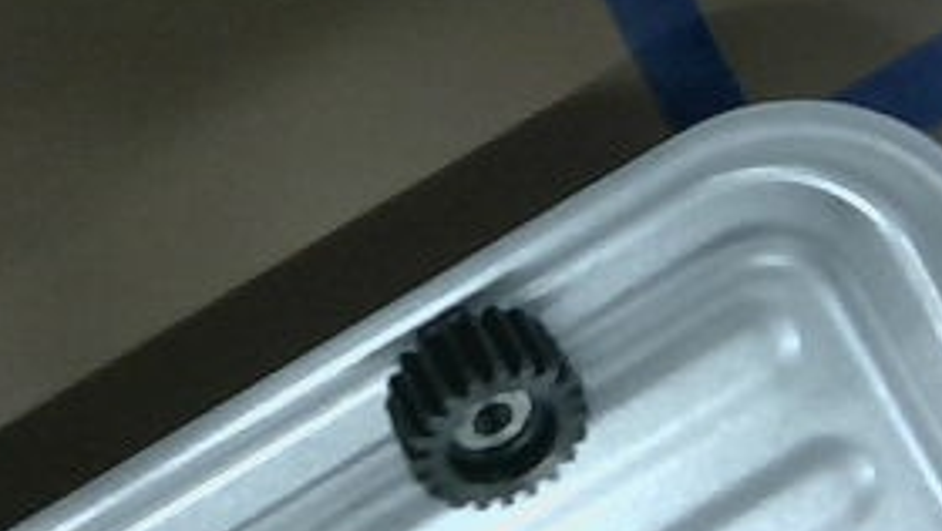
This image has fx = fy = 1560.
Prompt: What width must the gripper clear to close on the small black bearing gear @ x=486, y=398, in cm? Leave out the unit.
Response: 2.1

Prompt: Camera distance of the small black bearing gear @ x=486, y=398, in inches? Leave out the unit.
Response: 6.8

